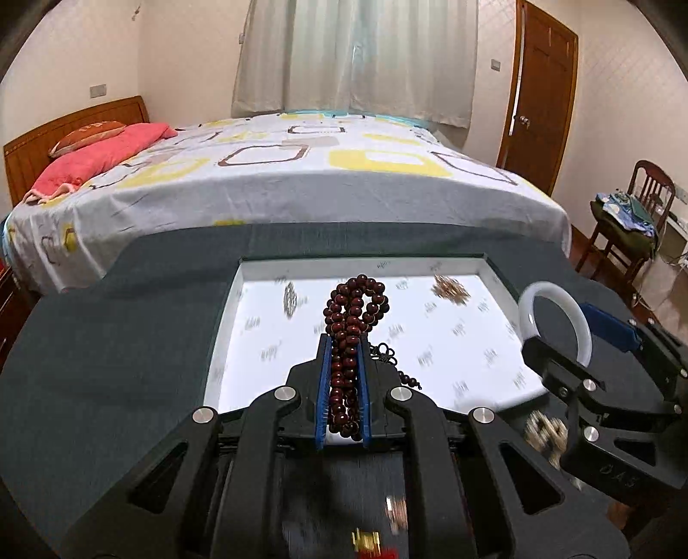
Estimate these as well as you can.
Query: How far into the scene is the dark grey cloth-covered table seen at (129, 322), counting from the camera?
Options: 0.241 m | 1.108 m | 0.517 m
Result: 0.241 m
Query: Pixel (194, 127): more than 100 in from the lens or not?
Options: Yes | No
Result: No
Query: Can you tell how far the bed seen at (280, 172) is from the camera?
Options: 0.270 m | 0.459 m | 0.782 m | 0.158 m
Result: 0.459 m
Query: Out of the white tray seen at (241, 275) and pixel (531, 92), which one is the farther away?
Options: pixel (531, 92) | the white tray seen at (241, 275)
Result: pixel (531, 92)
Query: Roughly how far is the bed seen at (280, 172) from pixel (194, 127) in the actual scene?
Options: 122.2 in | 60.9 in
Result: 60.9 in
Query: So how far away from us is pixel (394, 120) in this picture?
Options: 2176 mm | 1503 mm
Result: 1503 mm
